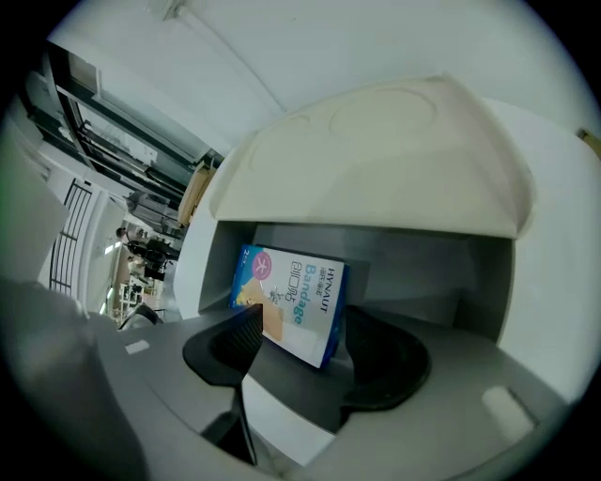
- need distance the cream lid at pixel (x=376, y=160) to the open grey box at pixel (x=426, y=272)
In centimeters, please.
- approx. 7.3 cm
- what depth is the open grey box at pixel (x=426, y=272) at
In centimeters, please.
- approx. 6.8 cm
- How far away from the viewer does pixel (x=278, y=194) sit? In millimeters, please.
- approx. 97 mm
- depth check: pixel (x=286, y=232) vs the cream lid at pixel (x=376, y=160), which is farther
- pixel (x=286, y=232)
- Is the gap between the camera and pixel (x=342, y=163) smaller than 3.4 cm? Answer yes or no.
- no
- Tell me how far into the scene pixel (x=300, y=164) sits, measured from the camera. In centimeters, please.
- approx. 9.6 cm
